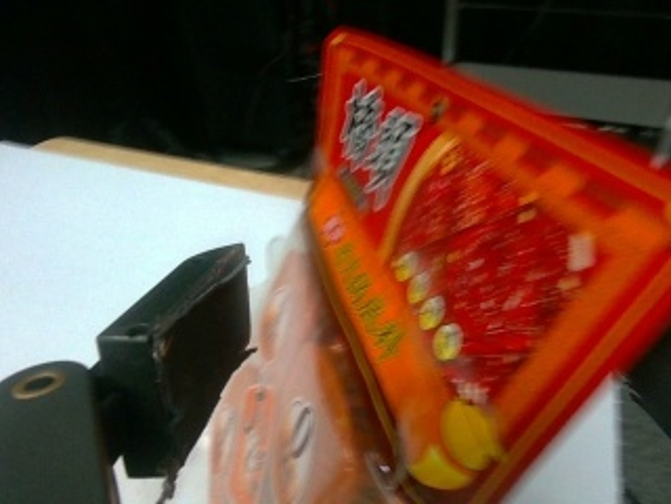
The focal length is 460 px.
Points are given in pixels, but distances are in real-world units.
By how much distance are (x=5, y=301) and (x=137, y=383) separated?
0.436 m

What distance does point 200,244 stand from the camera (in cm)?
46.1

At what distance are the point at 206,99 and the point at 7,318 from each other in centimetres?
132.8

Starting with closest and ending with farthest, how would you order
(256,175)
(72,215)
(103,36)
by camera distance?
(72,215) → (256,175) → (103,36)

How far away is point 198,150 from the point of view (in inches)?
68.66

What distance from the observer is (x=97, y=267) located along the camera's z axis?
1.462 ft

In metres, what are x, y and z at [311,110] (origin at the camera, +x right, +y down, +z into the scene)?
(-0.094, -0.586, 1.900)

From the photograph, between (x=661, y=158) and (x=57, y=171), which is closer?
(x=57, y=171)

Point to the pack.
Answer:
(500,284)

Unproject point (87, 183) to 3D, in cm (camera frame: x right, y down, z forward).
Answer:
(-29.8, -8.3, 57.7)

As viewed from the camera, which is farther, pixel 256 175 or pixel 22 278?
pixel 256 175

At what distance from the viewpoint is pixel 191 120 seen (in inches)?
65.62

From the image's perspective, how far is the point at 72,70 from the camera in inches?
56.98

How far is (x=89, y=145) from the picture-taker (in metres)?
0.698

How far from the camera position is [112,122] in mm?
1579

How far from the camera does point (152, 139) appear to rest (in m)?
1.673

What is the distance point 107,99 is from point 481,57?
4.186 ft

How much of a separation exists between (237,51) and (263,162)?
405 mm
